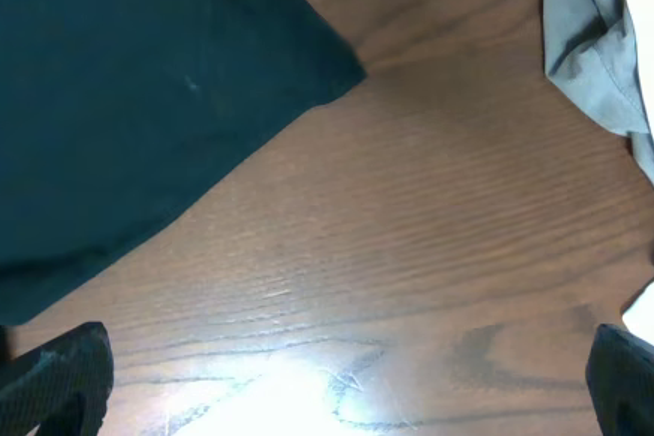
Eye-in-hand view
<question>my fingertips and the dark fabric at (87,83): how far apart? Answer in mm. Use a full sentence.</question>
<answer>The gap between the jaw tips and the dark fabric at (87,83) is about 310 mm.</answer>
